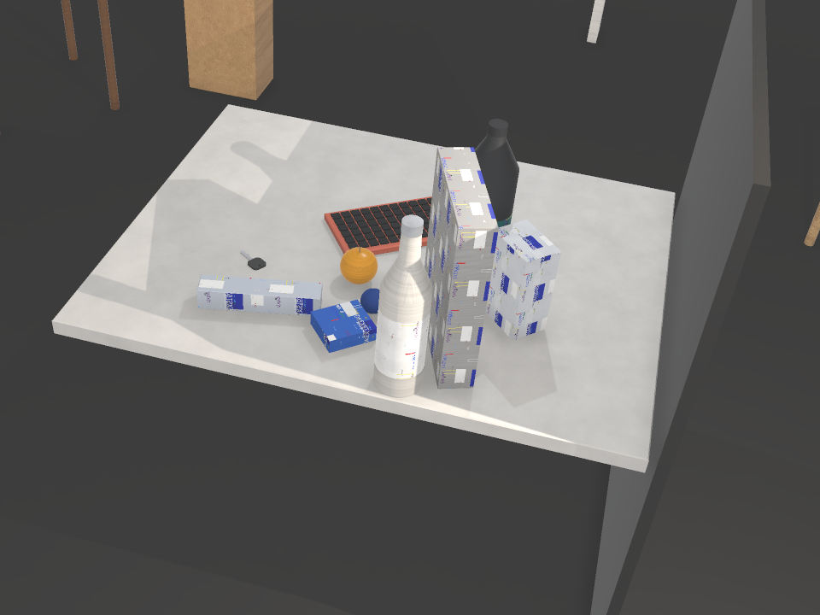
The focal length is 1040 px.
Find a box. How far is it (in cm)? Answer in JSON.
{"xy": [522, 279], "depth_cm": 162.2}
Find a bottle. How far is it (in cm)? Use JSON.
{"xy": [403, 317], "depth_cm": 147.8}
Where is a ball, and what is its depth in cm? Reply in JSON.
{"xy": [371, 301], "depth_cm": 169.7}
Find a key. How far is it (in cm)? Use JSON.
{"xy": [254, 261], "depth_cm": 180.4}
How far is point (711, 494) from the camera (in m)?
2.30
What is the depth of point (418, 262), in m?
1.45
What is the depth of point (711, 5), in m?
4.37
